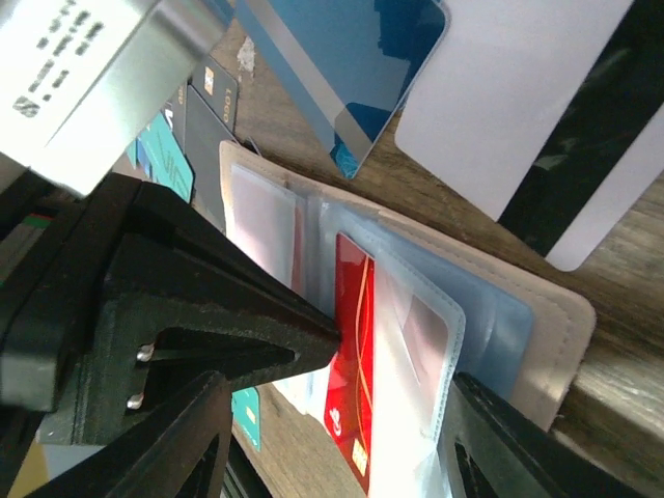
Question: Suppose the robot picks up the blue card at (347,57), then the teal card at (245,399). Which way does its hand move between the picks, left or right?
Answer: left

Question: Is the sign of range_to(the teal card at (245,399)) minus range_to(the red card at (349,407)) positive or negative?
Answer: positive

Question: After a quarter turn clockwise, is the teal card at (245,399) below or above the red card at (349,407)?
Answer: above

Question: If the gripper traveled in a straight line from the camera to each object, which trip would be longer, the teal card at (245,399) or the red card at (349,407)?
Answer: the teal card

